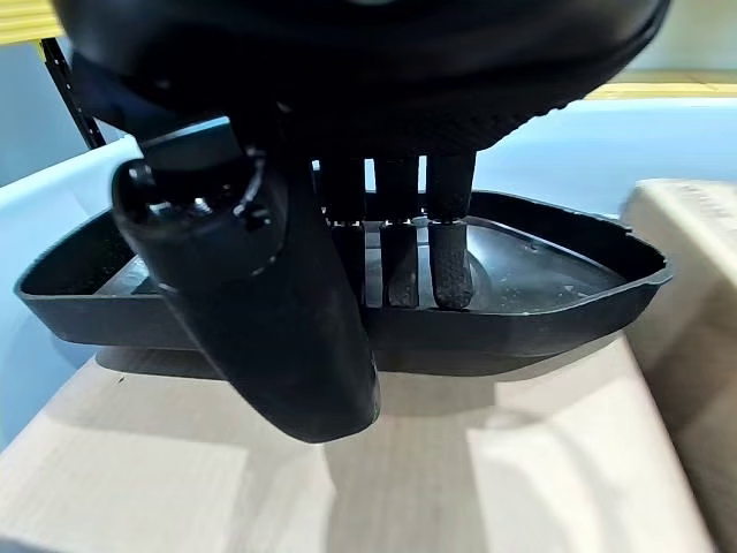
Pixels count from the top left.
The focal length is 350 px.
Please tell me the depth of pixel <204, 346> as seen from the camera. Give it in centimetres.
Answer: 7 cm
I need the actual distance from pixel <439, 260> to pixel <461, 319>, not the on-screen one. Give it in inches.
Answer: 1 in
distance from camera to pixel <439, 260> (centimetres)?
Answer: 13 cm
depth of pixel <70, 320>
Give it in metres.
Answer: 0.14 m
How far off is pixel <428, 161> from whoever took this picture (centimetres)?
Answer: 11 cm
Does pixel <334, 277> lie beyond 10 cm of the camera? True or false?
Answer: false
